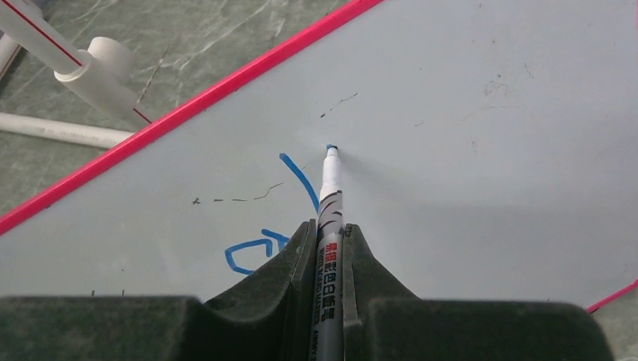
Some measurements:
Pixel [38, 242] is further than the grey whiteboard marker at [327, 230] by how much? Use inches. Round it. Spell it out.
Two inches

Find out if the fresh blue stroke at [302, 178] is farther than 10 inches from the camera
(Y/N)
N

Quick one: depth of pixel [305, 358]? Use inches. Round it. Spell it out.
Four inches

